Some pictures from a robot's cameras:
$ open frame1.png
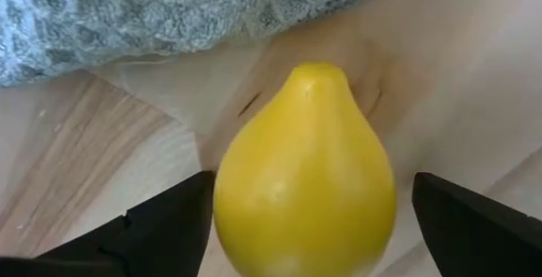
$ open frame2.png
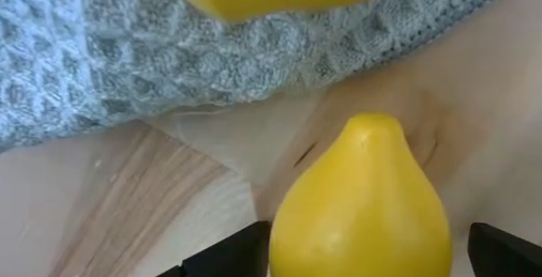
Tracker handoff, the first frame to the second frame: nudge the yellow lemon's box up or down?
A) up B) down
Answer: B
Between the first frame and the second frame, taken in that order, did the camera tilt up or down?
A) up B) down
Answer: A
